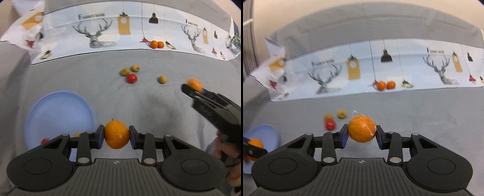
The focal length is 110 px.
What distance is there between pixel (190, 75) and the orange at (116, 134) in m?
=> 0.432
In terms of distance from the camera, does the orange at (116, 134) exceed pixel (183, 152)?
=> Yep
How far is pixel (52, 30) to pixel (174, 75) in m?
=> 0.586
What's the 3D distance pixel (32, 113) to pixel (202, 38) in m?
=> 0.990
